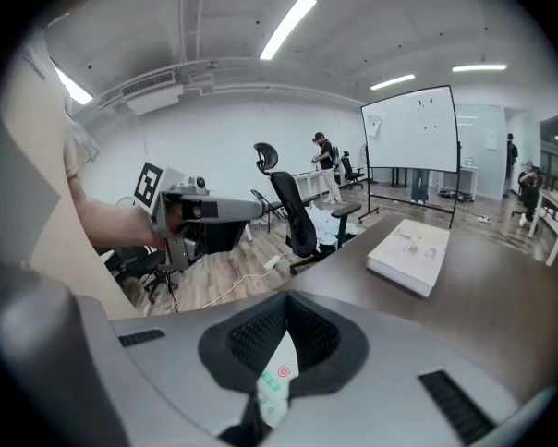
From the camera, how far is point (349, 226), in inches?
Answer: 42.8 inches.
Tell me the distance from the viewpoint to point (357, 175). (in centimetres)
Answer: 378.0 centimetres.
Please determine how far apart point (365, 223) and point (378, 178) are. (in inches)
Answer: 135.6 inches.
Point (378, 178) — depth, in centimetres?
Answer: 413.1 centimetres.
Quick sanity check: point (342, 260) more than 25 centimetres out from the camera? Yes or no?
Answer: Yes.
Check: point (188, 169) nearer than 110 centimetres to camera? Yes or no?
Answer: No.
